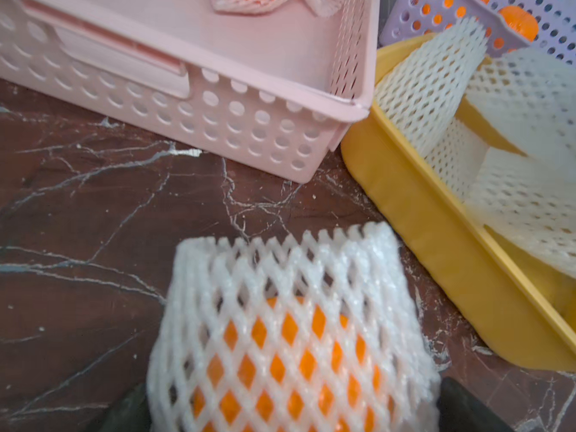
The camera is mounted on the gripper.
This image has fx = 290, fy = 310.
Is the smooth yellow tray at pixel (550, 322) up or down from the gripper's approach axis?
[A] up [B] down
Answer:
[B] down
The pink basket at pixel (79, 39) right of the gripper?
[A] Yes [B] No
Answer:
[B] No
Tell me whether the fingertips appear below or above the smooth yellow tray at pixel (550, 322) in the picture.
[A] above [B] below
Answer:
[B] below
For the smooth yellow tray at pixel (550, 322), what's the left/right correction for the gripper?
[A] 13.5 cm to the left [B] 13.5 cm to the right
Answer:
[B] 13.5 cm to the right
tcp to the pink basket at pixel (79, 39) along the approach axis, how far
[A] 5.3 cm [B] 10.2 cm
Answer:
[B] 10.2 cm
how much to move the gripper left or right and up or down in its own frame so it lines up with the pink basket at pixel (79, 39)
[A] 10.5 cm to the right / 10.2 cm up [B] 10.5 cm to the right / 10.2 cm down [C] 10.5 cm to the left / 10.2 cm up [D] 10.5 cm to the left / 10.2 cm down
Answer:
[C] 10.5 cm to the left / 10.2 cm up
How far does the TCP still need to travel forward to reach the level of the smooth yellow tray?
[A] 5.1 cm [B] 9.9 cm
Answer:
[A] 5.1 cm
